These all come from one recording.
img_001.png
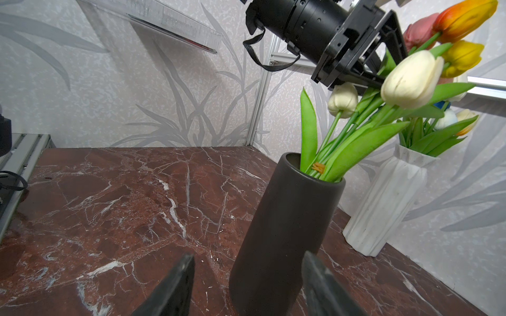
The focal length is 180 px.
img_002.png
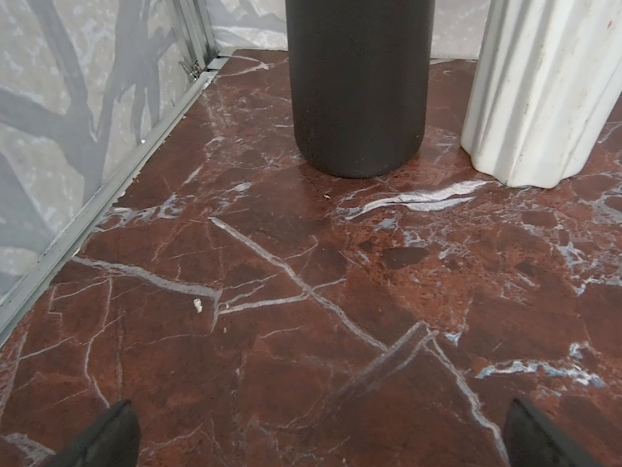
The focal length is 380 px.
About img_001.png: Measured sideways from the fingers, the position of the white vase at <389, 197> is 29.9 cm to the right.
